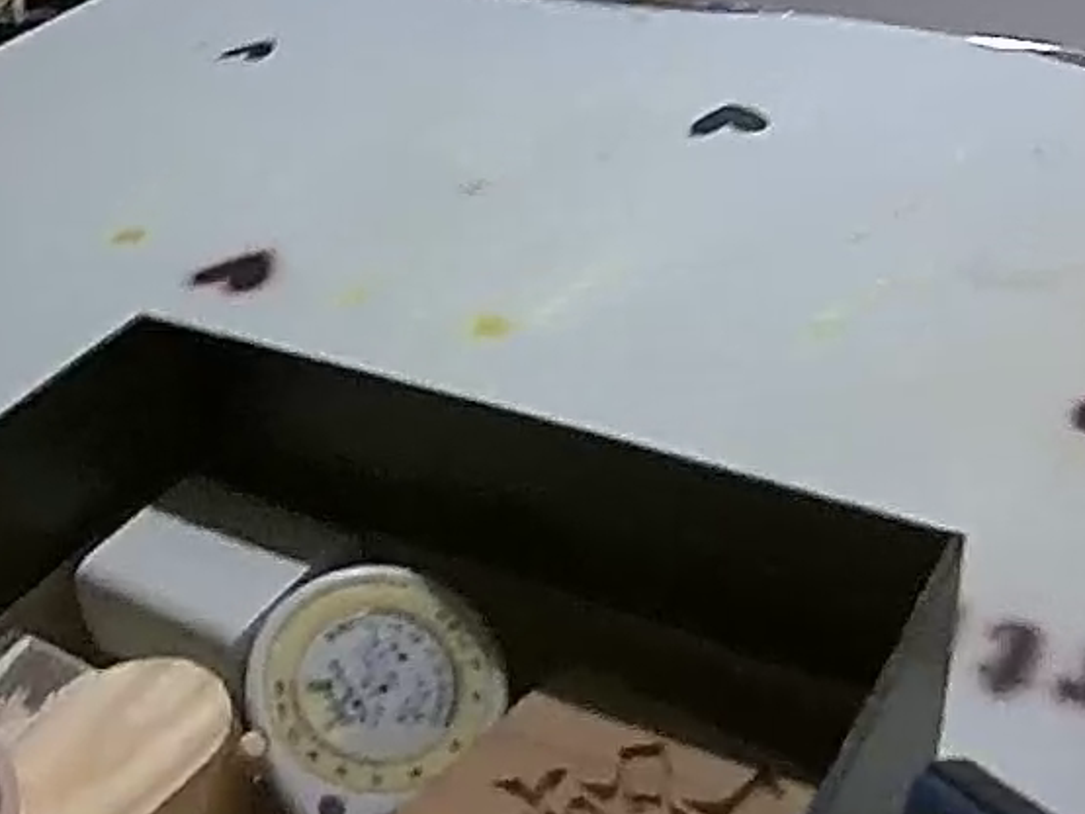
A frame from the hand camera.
(1) From the camera's viewpoint, would 'go left of the white block seen at (188, 589)' be a good hint for finding the round tape measure?
A: yes
B: no
Solution: B: no
(2) If this shot were displayed unmirrored, unlike a selfie preview, is the round tape measure on the right or left of the white block seen at (188, 589)?
A: right
B: left
Solution: A: right
